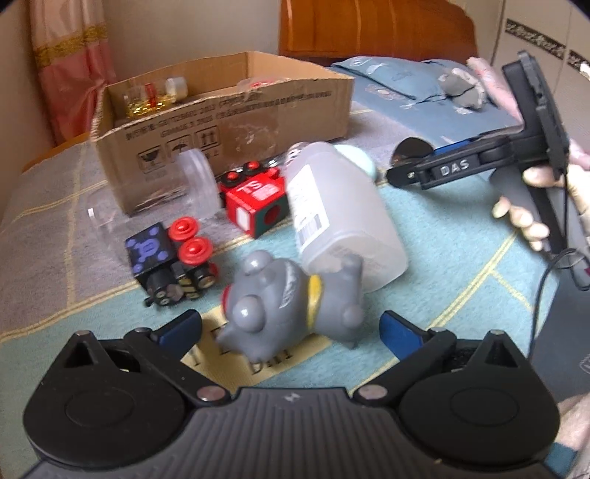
The distance between the lens and the surface at (475, 155) is 0.155 meters.
The distance between the lens and the surface at (180, 269) is 0.142 meters.
The distance between the lens and the surface at (125, 296) is 0.154 meters.
The distance between the lens and the surface at (182, 92) is 0.324 meters.
